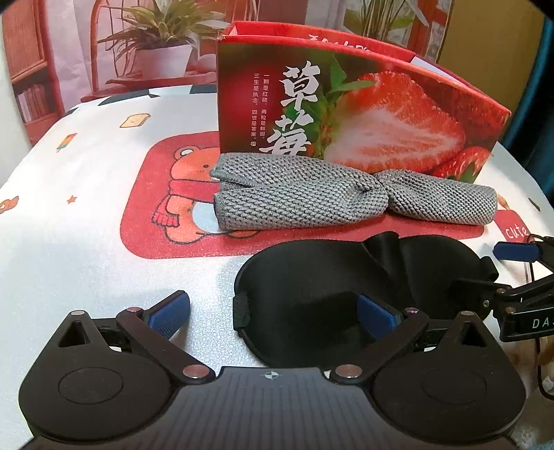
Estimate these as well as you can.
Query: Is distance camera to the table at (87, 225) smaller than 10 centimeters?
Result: no
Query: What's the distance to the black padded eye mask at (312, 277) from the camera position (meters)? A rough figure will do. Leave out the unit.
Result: 0.15
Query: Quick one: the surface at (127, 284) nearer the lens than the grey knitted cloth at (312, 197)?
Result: yes
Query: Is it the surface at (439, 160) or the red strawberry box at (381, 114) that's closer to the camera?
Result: red strawberry box at (381, 114)
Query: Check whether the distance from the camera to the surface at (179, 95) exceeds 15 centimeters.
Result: yes
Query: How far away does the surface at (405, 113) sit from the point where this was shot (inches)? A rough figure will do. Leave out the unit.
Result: 7
